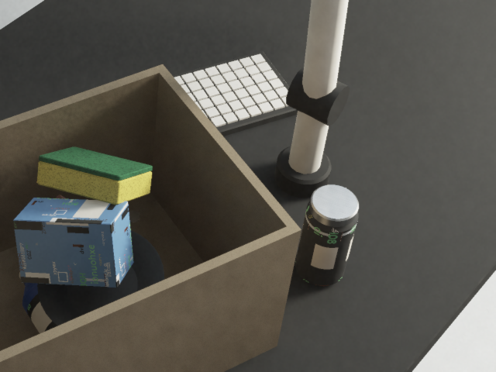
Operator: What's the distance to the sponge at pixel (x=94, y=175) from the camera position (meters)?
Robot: The camera is separated from the sponge at pixel (x=94, y=175) by 1.42 m.
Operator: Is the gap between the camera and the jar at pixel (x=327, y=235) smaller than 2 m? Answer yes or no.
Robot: Yes
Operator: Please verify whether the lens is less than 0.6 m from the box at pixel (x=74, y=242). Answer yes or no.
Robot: No
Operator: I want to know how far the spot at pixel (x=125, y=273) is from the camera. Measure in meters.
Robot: The spot at pixel (x=125, y=273) has a depth from the camera of 1.43 m.
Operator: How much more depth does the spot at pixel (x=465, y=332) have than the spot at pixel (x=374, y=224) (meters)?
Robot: The spot at pixel (x=465, y=332) sits deeper in the scene than the spot at pixel (x=374, y=224), by 1.06 m.
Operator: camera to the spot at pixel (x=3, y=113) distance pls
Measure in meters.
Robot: The spot at pixel (x=3, y=113) appears at a camera distance of 1.78 m.
